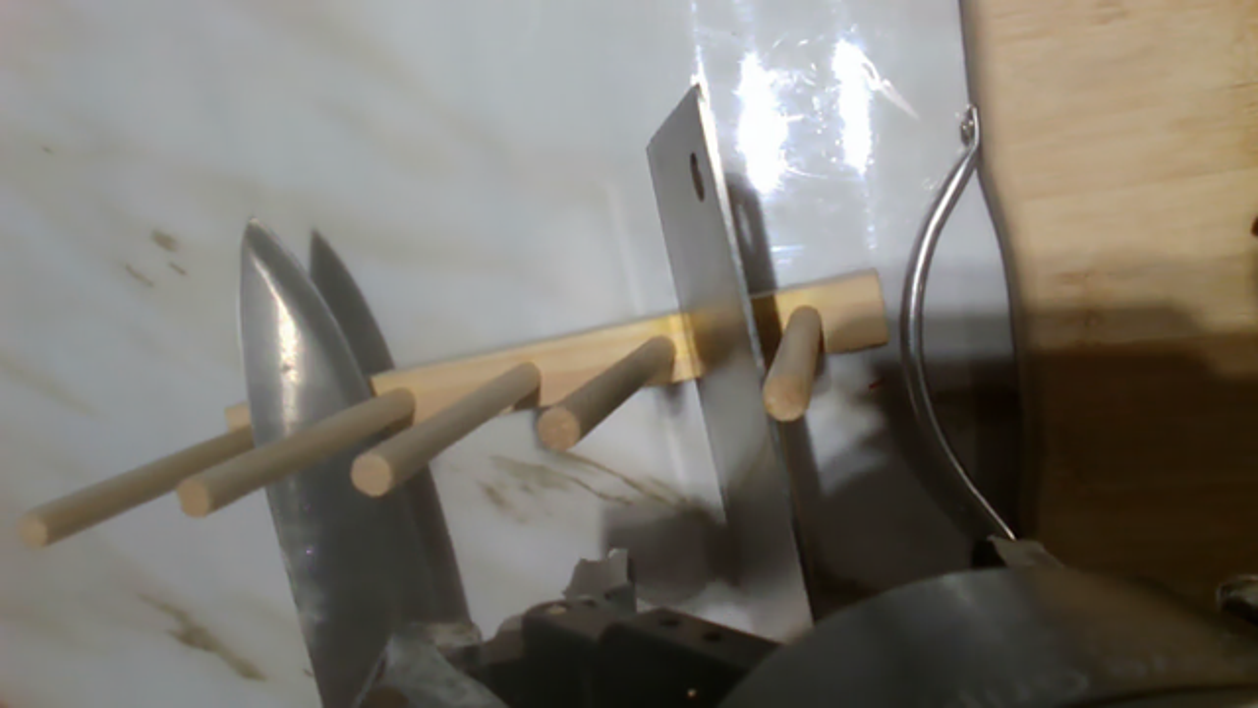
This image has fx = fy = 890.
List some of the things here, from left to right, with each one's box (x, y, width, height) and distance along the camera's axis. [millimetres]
- wooden peg rack: [20, 271, 868, 276], 263 mm
- metal knife: [240, 220, 204, 488], 267 mm
- metal knife: [647, 85, 165, 554], 194 mm
- curved metal handle: [900, 106, 116, 435], 260 mm

